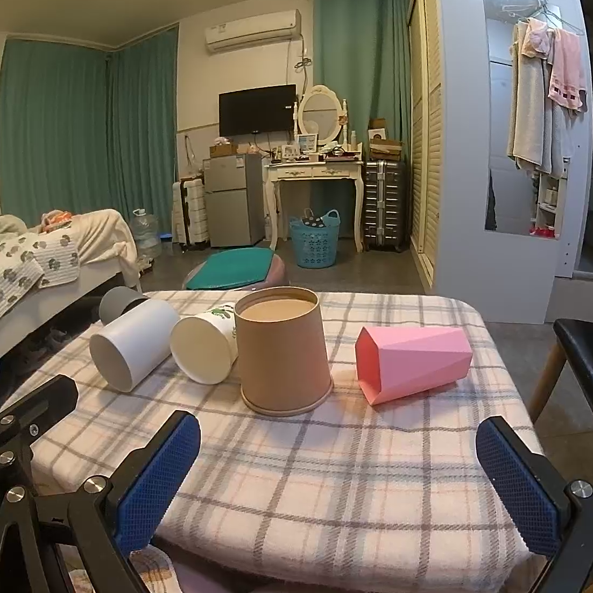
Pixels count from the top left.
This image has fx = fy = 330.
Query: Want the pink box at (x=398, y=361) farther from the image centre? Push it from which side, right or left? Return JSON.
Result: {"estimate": "left"}
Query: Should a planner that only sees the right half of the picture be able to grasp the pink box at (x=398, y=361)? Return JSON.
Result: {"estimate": "yes"}
